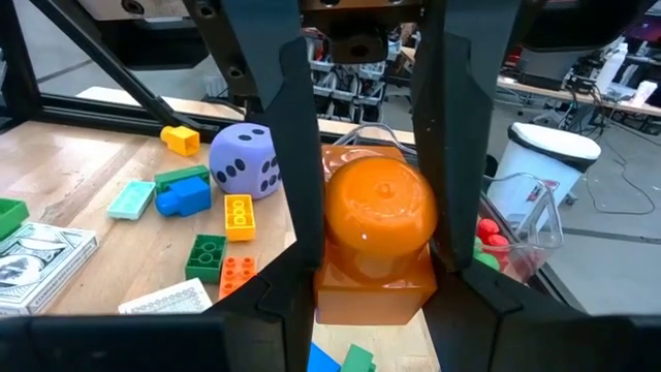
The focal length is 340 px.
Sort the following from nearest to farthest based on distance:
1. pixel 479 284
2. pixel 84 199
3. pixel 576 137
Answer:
pixel 479 284 < pixel 84 199 < pixel 576 137

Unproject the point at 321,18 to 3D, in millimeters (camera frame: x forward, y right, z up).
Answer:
(113, -4, 58)

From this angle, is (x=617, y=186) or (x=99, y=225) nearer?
(x=99, y=225)

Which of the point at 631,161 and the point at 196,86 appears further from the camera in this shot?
the point at 631,161

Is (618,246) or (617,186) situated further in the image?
(617,186)

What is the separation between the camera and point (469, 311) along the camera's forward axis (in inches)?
2.64

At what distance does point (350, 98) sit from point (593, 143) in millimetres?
1408

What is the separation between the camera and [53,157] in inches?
17.91

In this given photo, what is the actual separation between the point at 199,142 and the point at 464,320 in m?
0.565

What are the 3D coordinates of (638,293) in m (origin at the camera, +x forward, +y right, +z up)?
(1.794, 1.673, -0.581)

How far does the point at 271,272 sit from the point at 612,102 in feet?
9.390

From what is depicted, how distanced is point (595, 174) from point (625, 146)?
58.63 inches

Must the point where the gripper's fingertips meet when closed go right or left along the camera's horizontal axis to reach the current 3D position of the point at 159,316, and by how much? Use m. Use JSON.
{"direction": "left", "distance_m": 0.029}

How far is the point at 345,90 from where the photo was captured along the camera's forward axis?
7.071 ft

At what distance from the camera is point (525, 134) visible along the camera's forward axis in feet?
5.865

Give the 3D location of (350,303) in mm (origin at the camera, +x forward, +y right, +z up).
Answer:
(86, 5, -30)

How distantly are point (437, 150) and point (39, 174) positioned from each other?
0.528 meters

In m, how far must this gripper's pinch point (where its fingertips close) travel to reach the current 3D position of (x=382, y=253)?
0.041

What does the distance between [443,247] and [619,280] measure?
2.464 m

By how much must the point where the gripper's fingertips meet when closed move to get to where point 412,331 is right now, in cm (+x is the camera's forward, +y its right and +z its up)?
(21.2, 6.8, -12.1)

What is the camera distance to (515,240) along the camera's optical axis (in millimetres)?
434

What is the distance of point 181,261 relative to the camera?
344 millimetres

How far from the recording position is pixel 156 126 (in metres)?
0.547

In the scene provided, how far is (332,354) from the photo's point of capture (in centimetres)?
28.7

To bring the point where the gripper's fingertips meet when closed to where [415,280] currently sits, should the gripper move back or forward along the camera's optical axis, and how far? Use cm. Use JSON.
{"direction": "back", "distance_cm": 2.7}

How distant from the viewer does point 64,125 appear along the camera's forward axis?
534mm

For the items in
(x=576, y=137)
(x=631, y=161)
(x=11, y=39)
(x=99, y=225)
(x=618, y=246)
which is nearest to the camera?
(x=99, y=225)
